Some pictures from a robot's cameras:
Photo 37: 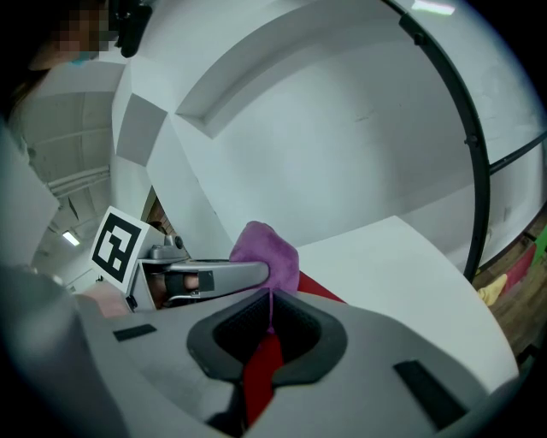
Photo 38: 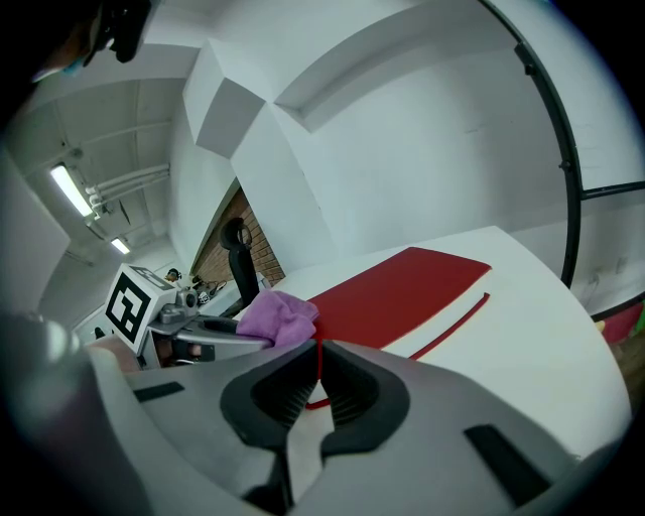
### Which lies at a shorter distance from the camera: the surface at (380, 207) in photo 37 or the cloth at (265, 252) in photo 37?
the cloth at (265, 252) in photo 37

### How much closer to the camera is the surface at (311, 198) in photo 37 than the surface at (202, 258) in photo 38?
1.887 m

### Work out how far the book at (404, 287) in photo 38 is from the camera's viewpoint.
about 0.185 m

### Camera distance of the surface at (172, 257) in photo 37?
about 0.119 m

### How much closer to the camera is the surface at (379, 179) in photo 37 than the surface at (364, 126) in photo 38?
0.089 m

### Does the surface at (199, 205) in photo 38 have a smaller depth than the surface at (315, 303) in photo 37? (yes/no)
no

